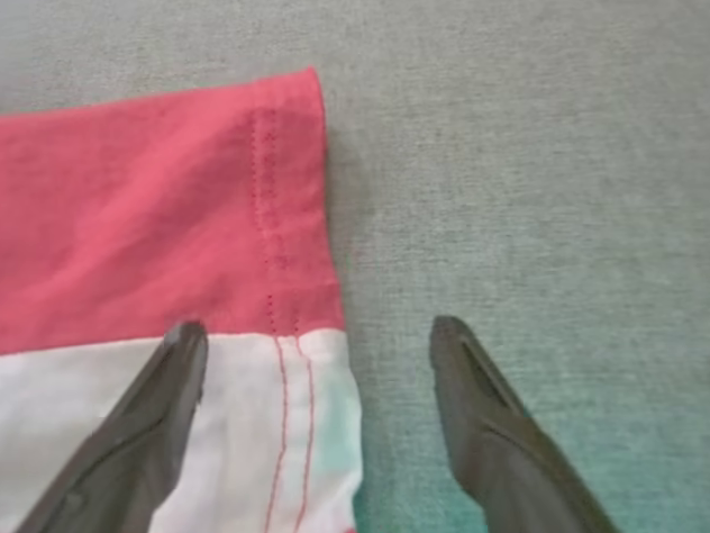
> What distance separates the spot at (492, 488) from the spot at (592, 460)? Give it in millimeters. A rough figure will do. Use a full sentence.
The vector from the spot at (492, 488) to the spot at (592, 460) has a length of 46 millimetres.
> If you measured straight from the spot at (667, 398) to the spot at (376, 481) with a ruler, what would you get? Give it in millimeters. A rough figure will do. Use a full sentence.
The segment joining the spot at (667, 398) and the spot at (376, 481) has a length of 63 millimetres.
> Does the camera see the spot at (504, 134) at a greater distance than the spot at (181, 146)? Yes or no?
yes
> Where along the depth axis is the spot at (667, 398), counting from the camera? Give it in millimeters. A rough figure will do. Tell me briefly.
The spot at (667, 398) sits 119 millimetres from the camera.
> Order the spot at (492, 488) and the spot at (376, 481) by distance to the camera: which is closest? Use a full sentence.
In the comparison between the spot at (492, 488) and the spot at (376, 481), the closer to the camera is the spot at (492, 488).
> Let me know the depth of the spot at (592, 460). Give it in millimeters. A rough figure will do. Use a full sentence.
The distance from the camera to the spot at (592, 460) is 113 millimetres.
> Tell me how far into the scene the spot at (164, 223) sits, measured from the camera. Give it in millimeters. A rough figure will do. Use a full sentence.
From the look of it, the spot at (164, 223) is 126 millimetres from the camera.
